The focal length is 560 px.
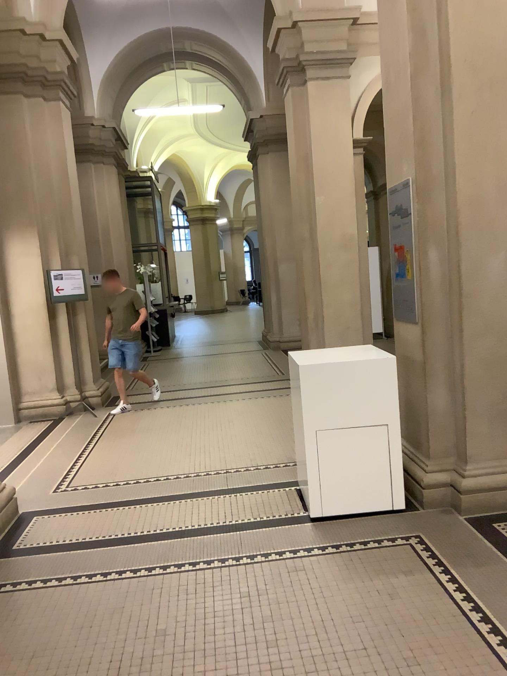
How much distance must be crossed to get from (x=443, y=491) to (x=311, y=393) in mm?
1053

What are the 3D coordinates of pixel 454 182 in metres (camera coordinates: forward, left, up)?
(3.39, -1.20, 0.92)

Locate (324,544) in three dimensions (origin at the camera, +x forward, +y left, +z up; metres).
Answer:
(3.19, -0.40, -1.18)

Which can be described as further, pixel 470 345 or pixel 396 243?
pixel 396 243

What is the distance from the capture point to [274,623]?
2.51m

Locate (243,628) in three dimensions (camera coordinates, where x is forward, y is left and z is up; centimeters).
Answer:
(249, 5, -129)

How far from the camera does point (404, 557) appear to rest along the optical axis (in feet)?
9.77

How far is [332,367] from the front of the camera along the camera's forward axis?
3.44m

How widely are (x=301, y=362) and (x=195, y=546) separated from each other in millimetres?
1259

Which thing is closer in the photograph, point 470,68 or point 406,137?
point 470,68

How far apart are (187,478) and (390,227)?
8.00ft

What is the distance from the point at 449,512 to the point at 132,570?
6.27 ft

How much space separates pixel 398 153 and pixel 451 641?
9.34 ft

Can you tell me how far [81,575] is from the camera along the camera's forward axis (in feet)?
10.0

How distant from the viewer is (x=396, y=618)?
8.13 ft

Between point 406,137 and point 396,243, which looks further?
point 396,243

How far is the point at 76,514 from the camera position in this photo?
152 inches

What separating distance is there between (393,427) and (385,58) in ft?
7.68

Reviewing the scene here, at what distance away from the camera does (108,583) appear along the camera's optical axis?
2.95 m

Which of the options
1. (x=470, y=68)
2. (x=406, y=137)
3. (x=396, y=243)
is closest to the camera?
(x=470, y=68)

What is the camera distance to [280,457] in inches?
188

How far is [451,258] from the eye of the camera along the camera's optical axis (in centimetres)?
343

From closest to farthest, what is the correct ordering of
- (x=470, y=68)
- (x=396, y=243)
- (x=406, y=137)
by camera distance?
(x=470, y=68)
(x=406, y=137)
(x=396, y=243)
